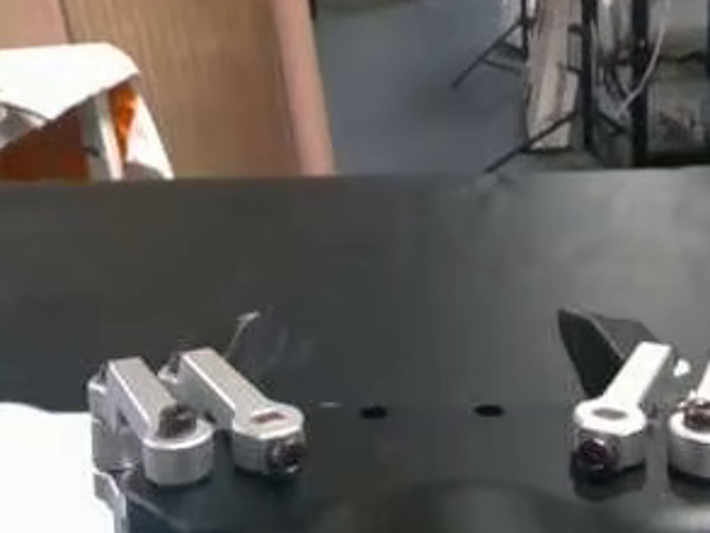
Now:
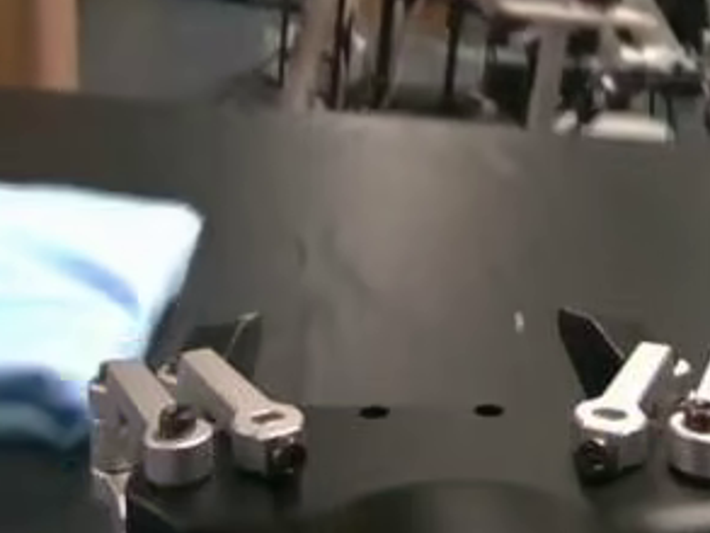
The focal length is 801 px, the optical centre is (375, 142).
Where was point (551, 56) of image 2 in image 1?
out of view
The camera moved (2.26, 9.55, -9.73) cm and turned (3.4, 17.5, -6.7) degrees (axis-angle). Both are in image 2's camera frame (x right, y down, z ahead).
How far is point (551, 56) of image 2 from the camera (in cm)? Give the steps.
Match in image 1: out of view, so can't triangulate
Depth by eye ≈ 171.2 cm
